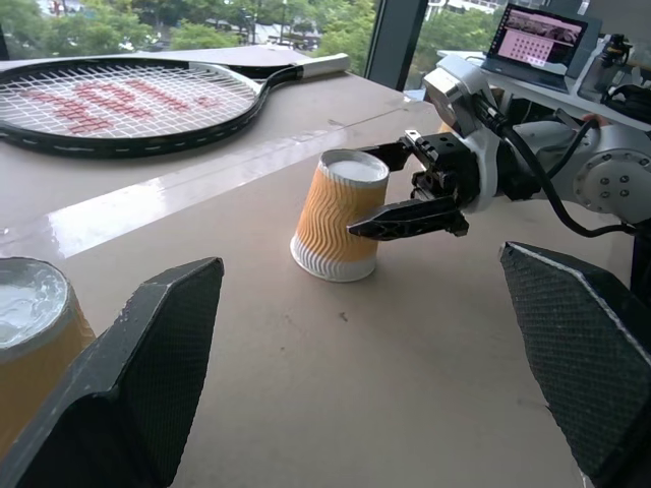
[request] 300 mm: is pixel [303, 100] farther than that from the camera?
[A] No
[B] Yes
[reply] B
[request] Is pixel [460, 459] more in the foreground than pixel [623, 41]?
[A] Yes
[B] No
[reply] A
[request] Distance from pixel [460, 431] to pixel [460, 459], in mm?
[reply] 16 mm.
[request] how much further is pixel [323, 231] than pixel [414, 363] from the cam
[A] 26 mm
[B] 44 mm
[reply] B
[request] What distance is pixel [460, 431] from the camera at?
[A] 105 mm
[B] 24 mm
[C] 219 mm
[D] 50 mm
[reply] C
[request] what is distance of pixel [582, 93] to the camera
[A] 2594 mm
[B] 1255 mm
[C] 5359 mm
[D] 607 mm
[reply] B
